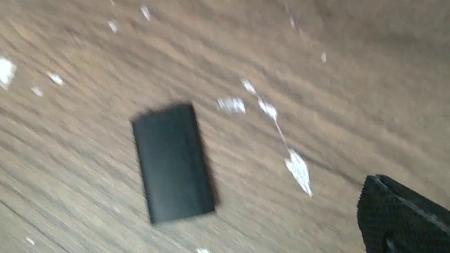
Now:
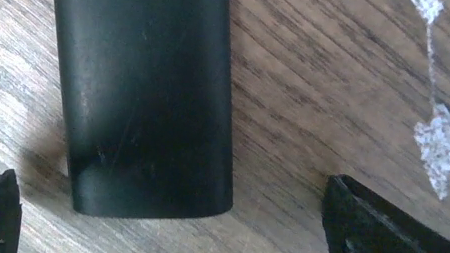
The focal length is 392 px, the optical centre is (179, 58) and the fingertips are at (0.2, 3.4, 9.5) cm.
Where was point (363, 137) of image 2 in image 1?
[265, 172]
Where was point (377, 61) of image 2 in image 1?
[260, 138]
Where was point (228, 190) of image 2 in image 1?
[211, 201]
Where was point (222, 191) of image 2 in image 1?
[208, 203]
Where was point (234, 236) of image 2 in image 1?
[225, 232]
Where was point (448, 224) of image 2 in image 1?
[317, 207]
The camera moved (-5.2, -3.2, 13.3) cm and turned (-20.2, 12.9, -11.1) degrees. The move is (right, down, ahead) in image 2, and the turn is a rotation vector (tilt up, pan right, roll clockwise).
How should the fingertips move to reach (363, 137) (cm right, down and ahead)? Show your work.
In image 1: (265, 172)
Lens distortion: small
Without the rotation = (265, 172) rotated by (20.2, -12.9, 11.1) degrees = (164, 35)
Parallax in x = 164 - 363 = -199 px
Pixels from centre = 164 - 179 = -15 px
Depth = (focal length * move right - pixels from centre * move ahead) / parallax = (392 * (-5.2) - (-15) * 13.3) / (-199) = (-2038.4 - (-199.5)) / (-199) = -1838.9 / (-199) = 9.2 cm
Right of the camera = (x - centre x) * depth / focal length = (363 - 179) * 9.2 / 392 = 4.3 cm
Down from the camera = (y - centre y) * depth / focal length = (137 - 58) * 9.2 / 392 = 1.9 cm
From the fingertips = (right, down, depth) - fingertips = (4.3, 1.9, 9.2) - (0.2, 3.4, 9.5) = (4.1, -1.5, -0.3) cm
Between the fingers? maybe
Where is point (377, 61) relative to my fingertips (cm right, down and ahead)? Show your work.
In image 1: (260, 138)
Lens distortion: small
Without the rotation = (260, 138) rotated by (20.2, -12.9, 11.1) degrees = (167, 4)
Parallax in x = 167 - 377 = -210 px
Pixels from centre = 167 - 179 = -12 px
Depth = (focal length * move right - pixels from centre * move ahead) / parallax = (392 * (-5.2) - (-12) * 13.3) / (-210) = (-2038.4 - (-159.6)) / (-210) = -1878.8 / (-210) = 8.9 cm
Right of the camera = (x - centre x) * depth / focal length = (377 - 179) * 8.9 / 392 = 4.5 cm
Down from the camera = (y - centre y) * depth / focal length = (61 - 58) * 8.9 / 392 = 0.1 cm
From the fingertips = (right, down, depth) - fingertips = (4.5, 0.1, 8.9) - (0.2, 3.4, 9.5) = (4.3, -3.3, -0.6) cm
Between the fingers? no
